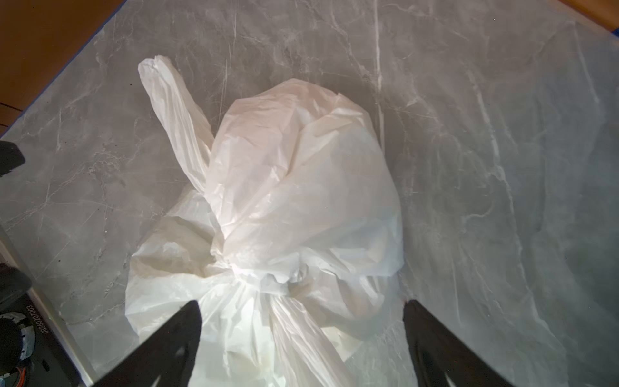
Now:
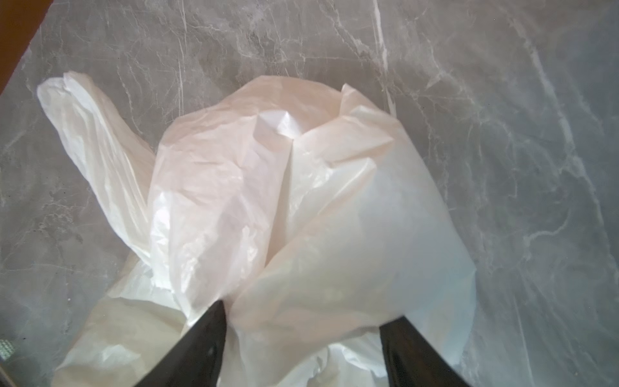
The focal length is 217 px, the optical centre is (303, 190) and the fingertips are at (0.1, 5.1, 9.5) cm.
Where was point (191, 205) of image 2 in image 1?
[250, 146]
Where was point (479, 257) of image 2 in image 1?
[431, 228]
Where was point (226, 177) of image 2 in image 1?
[272, 135]
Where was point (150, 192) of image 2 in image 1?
[217, 138]
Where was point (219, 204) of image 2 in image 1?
[266, 148]
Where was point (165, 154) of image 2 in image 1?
[231, 119]
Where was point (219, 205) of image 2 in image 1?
[266, 149]
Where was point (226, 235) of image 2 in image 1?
[265, 166]
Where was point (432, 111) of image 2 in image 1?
[408, 122]
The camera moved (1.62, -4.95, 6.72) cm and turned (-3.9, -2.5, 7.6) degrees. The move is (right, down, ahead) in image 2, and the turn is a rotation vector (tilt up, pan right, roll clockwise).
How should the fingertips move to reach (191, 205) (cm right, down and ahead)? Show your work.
In image 1: (250, 146)
Lens distortion: small, but non-square pixels can throw off triangulation
Depth ~ 8.8 cm
Right of the camera = (x - centre x) * depth / focal length = (191 - 303) * 8.8 / 217 = -4.5 cm
Down from the camera = (y - centre y) * depth / focal length = (205 - 190) * 8.8 / 217 = 0.6 cm
Offset = (right, down, depth) - fingertips = (-4.5, 0.6, 8.8) - (0.1, 5.1, 9.5) = (-4.6, -4.5, -0.7) cm
Between the fingers? no
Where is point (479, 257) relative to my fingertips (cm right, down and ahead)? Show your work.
In image 1: (431, 228)
Lens distortion: small
With the camera's turn undone = (431, 228) rotated by (3.9, 2.5, -7.6) degrees = (446, 196)
Shift in y = 196 - 257 = -61 px
Pixels from centre = 196 - 190 = 6 px
Depth = (focal length * move down - pixels from centre * move ahead) / shift = (217 * (-4.95) - 6 * 6.72) / (-61) = (-1074.15 - 40.32) / (-61) = -1114.47 / (-61) = 18.3 cm
Right of the camera ~ 14.9 cm
Down from the camera ~ 5.3 cm
Offset = (right, down, depth) - fingertips = (14.9, 5.3, 18.3) - (0.1, 5.1, 9.5) = (14.8, 0.2, 8.8) cm
Between the fingers? no
